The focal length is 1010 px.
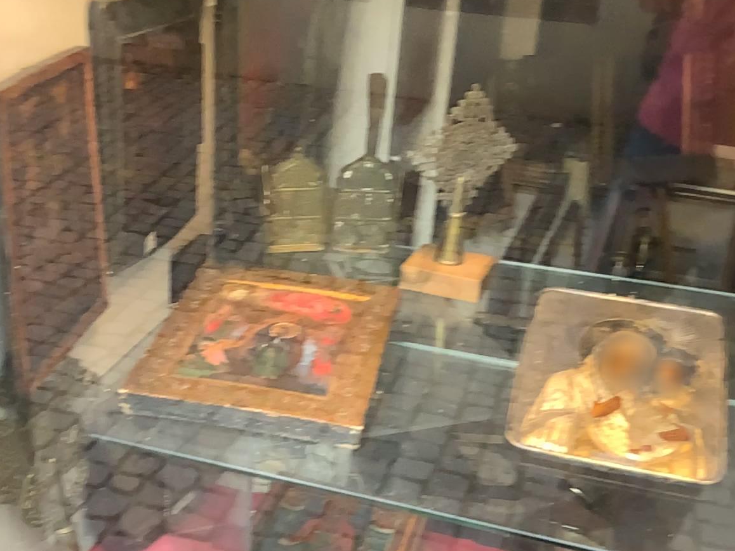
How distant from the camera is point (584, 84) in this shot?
2.65ft

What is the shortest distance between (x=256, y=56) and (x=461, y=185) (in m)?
0.20

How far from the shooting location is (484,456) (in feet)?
3.48

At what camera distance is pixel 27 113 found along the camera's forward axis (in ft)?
3.75

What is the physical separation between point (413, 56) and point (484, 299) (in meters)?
0.22

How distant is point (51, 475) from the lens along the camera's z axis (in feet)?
4.42

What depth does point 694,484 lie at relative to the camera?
100 centimetres

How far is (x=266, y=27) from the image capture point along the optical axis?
84cm

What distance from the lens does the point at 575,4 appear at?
0.78m

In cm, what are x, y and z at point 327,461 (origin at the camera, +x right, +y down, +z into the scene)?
(-4, 20, 105)

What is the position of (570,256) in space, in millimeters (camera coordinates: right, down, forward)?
(168, -15, 863)

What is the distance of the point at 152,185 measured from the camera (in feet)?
3.01

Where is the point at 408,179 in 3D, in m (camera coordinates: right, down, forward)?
(0.03, -0.08, 0.88)

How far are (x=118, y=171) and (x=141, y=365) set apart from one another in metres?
0.28

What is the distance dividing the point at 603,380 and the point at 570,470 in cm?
12

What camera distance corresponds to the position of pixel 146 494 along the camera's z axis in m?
1.37

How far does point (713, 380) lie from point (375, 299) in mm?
301
